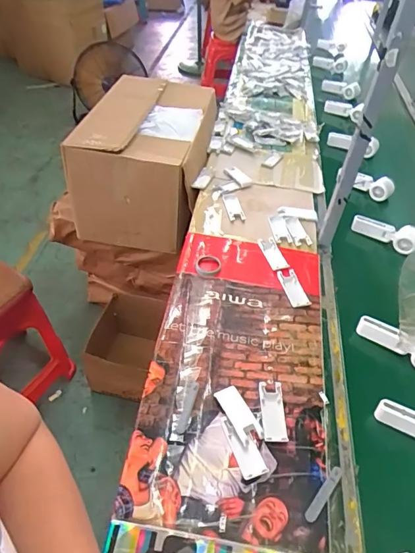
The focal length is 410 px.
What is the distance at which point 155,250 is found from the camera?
1.353m

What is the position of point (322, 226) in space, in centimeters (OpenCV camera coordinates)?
(28.2, -12.4, 101.7)

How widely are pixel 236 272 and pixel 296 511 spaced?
1.614 feet

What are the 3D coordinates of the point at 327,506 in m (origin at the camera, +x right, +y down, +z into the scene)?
(0.176, 0.337, 0.608)

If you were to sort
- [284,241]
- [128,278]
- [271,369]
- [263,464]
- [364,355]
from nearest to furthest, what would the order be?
[263,464] → [271,369] → [364,355] → [284,241] → [128,278]

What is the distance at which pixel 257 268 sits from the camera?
0.944m

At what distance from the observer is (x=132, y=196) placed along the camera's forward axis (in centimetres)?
121.5

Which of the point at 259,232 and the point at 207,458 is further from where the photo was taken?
the point at 259,232

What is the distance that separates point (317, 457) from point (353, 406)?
242 millimetres

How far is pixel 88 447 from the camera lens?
1320 mm

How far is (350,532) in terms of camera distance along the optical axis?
1.935ft

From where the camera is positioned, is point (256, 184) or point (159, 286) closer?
point (256, 184)

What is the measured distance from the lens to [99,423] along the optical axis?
138.8cm

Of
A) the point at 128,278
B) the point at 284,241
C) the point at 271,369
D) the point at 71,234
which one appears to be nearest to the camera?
the point at 271,369

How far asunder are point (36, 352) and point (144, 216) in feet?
2.442

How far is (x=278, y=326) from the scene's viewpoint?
845 mm

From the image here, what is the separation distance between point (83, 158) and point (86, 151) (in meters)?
0.032

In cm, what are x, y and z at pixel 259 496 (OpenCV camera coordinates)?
(7.6, 32.5, 61.4)

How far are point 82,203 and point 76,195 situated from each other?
0.028 metres

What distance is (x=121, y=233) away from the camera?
132.2 cm

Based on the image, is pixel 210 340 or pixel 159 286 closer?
pixel 210 340

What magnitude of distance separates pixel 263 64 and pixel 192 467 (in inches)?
71.54

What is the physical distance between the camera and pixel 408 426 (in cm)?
70.0
